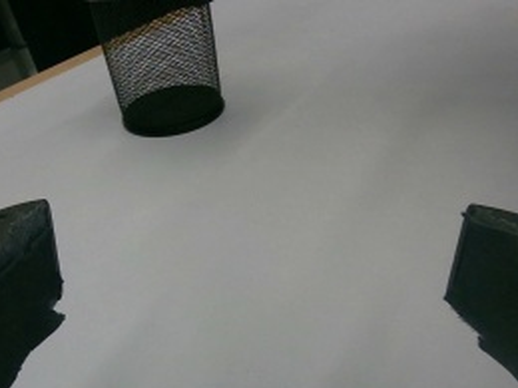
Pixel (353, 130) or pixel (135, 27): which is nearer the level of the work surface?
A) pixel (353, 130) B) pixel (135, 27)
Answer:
A
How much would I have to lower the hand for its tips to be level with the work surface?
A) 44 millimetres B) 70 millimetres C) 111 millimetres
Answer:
B
